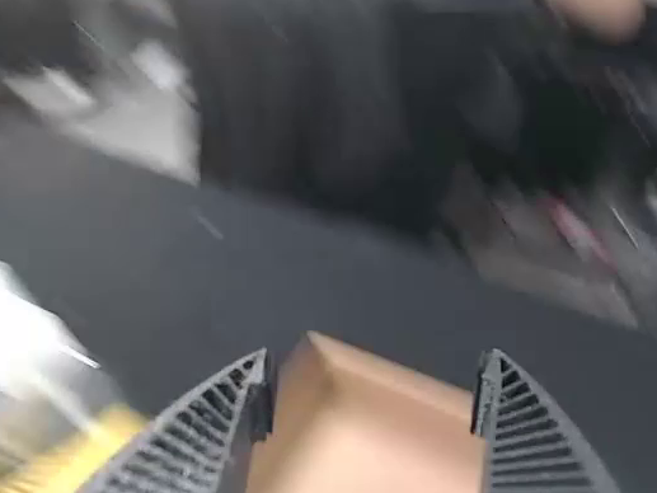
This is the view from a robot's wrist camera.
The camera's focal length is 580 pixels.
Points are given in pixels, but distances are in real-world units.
Q: How far is it from the point at column 84, row 160 over to the point at column 59, row 323?
A: 20.2 cm.
Q: How far is the point at column 289, row 268 from me, looking through this camera?
A: 49.2 cm.
Q: Tell me how far into the scene the point at column 47, row 311 sits, measured from the camera.
A: 45.9 cm.
Q: Please tell me the depth of the point at column 402, row 263 as seen from the camera.
A: 49.6 cm.
Q: What's the distance from my viewpoint to the point at column 59, row 323?
A: 45.2 cm.
